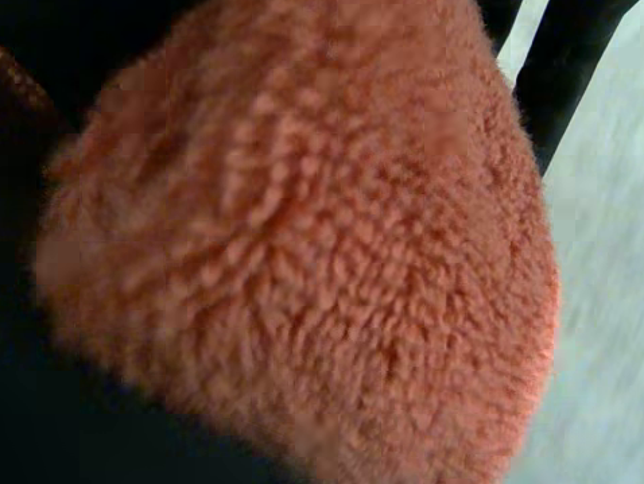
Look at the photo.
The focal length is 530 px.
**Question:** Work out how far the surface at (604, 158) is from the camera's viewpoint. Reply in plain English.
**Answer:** It's 50.1 centimetres away.

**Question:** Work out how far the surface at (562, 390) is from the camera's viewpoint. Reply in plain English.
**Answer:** It's 45.0 centimetres away.

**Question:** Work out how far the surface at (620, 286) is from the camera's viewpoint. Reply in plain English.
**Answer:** It's 47.1 centimetres away.

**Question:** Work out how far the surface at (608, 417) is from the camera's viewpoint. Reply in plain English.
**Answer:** It's 44.4 centimetres away.

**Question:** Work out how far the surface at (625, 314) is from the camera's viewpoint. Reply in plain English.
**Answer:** It's 46.4 centimetres away.

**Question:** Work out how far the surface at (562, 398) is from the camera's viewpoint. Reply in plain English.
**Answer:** It's 44.9 centimetres away.

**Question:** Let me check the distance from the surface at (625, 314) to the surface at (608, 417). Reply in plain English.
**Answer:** Roughly 9.0 centimetres in a straight line.

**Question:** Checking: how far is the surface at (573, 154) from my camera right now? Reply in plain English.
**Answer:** 50.2 centimetres or so.

